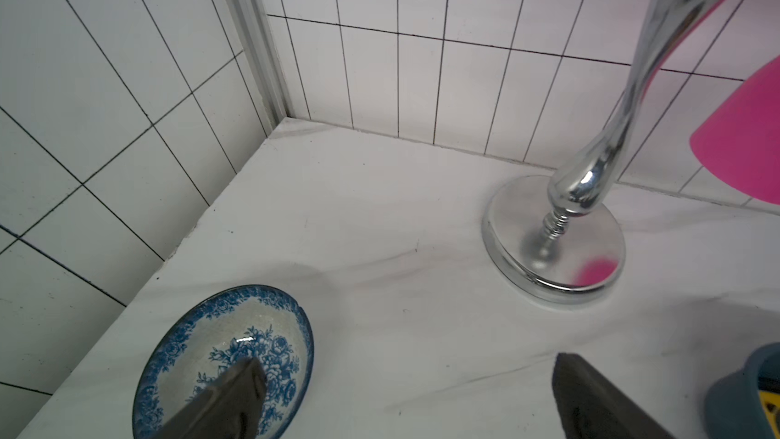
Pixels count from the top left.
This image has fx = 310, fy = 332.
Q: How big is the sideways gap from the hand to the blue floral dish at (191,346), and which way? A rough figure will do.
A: My estimate is 17 cm to the left.
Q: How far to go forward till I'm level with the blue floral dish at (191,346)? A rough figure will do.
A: 11 cm forward.
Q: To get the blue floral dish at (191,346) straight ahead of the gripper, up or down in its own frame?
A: Go down.
